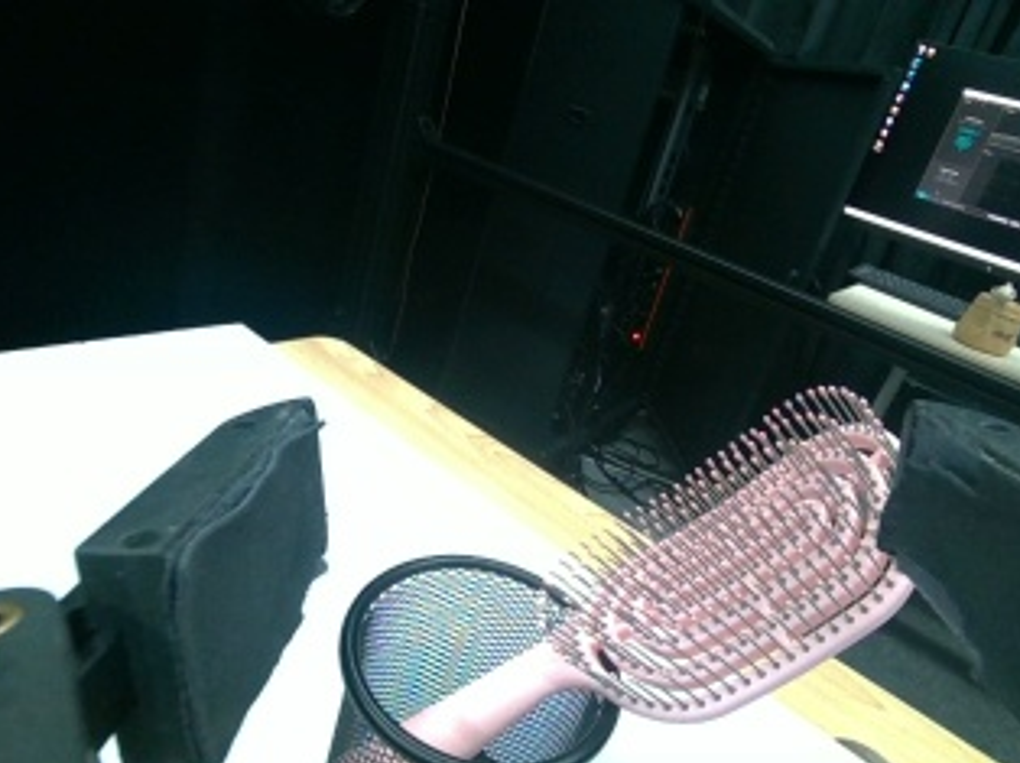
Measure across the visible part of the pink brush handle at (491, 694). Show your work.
Real size ≈ 1.7 cm
Edge pixels: (481, 676), (509, 724)
Apparent size = √((509 − 481)² + (724 − 676)²) = 56 px
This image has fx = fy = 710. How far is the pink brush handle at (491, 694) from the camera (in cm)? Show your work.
Distance = focal length × real size / apparent size = 710 × 1.7 / 56 = 21.6 cm
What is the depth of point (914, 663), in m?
1.573
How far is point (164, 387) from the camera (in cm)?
47.6
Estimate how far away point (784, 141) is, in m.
1.617
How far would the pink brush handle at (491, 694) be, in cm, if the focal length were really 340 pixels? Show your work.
Distance = focal length × real size / apparent size = 340 × 1.7 / 56 = 10.3 cm
